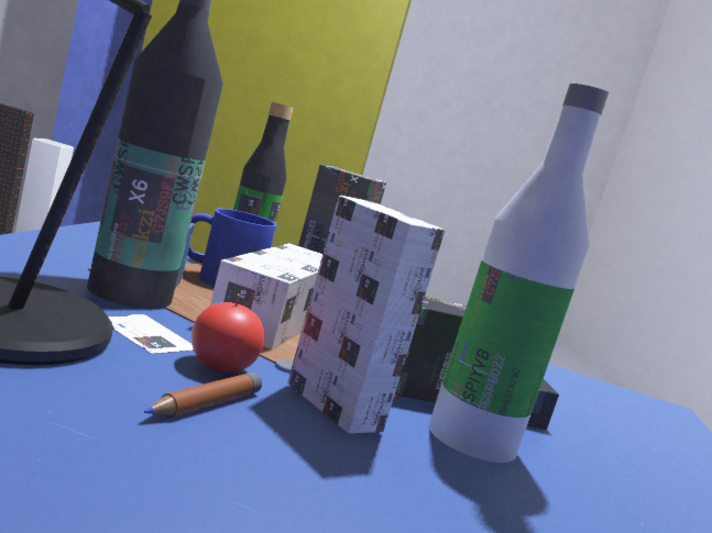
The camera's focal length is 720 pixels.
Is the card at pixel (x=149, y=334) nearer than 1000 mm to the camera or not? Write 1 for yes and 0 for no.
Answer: 1
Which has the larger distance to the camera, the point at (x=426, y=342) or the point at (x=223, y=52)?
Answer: point at (x=223, y=52)
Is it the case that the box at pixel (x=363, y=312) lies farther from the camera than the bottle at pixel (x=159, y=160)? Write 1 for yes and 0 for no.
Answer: 0
